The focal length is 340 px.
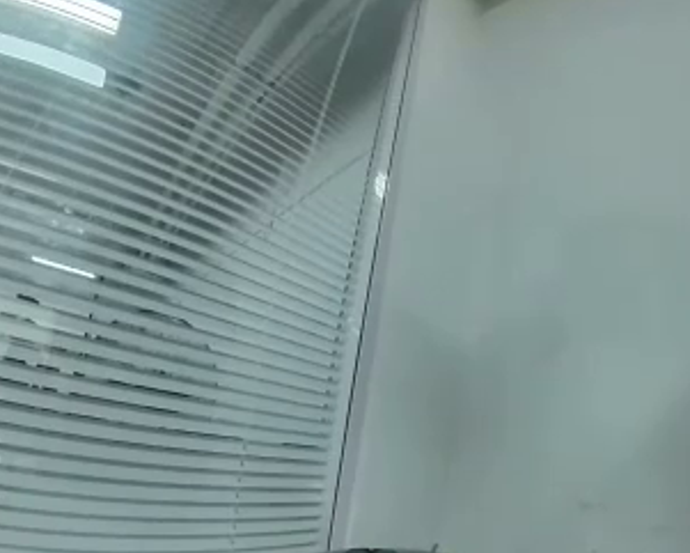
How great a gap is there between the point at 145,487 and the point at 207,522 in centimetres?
9.9

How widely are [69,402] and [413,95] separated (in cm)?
92.4

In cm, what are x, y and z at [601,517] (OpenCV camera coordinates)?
(41.9, 36.5, 37.5)

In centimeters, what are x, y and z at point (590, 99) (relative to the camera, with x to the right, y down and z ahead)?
(57.3, -47.1, 73.4)

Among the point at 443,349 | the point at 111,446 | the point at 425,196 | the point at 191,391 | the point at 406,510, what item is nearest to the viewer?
the point at 111,446

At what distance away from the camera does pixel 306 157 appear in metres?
0.642

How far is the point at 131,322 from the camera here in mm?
408

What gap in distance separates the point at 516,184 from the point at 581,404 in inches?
20.62

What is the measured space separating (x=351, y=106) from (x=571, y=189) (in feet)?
1.621

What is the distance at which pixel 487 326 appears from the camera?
2.244 ft

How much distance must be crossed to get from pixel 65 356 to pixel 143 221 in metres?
0.197

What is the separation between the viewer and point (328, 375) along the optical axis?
22.22 inches

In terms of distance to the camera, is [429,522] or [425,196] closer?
[429,522]

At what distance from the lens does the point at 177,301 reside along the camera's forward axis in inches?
17.71

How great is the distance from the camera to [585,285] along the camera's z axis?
0.574 meters

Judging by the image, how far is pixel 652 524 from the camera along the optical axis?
12.46 inches

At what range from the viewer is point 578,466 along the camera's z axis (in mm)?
441

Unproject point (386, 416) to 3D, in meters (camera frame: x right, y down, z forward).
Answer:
(0.075, 0.258, 0.601)

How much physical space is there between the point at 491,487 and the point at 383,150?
72.9cm

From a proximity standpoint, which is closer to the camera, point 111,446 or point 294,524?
point 111,446

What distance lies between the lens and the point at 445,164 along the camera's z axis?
0.872 metres

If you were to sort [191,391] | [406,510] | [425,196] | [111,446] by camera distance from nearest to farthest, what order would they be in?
[111,446]
[191,391]
[406,510]
[425,196]

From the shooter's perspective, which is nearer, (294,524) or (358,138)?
(294,524)
